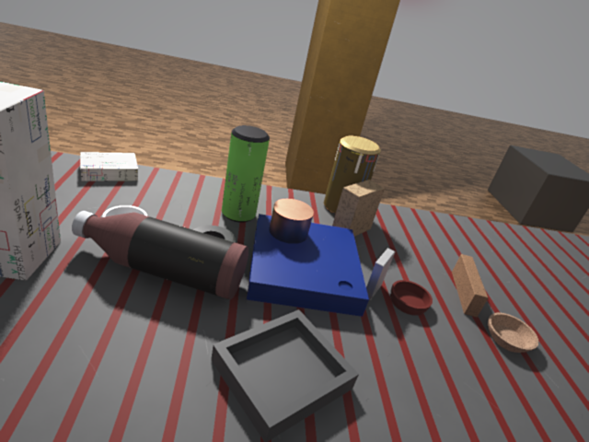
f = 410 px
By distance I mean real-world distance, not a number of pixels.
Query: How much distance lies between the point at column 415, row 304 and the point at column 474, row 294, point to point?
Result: About 73 millimetres
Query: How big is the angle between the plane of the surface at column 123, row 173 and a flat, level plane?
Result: About 88 deg
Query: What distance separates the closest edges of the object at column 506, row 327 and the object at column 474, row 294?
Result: About 12 millimetres
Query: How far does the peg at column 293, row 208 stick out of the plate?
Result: About 38 millimetres
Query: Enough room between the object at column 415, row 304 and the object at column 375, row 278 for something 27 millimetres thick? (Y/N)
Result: N
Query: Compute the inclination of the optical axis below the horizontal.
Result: About 31 deg
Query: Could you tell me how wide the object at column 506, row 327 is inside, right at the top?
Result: About 53 millimetres
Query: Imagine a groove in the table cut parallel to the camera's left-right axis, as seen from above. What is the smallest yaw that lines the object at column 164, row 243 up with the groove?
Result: About 13 deg
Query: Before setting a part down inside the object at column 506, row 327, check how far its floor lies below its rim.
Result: About 13 millimetres
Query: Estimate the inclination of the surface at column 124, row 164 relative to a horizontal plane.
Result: About 1 deg
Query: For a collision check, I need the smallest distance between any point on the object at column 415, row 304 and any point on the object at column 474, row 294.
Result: About 48 millimetres
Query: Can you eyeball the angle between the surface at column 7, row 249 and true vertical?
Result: About 0 deg
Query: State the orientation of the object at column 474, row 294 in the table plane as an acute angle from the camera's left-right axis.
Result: About 81 deg
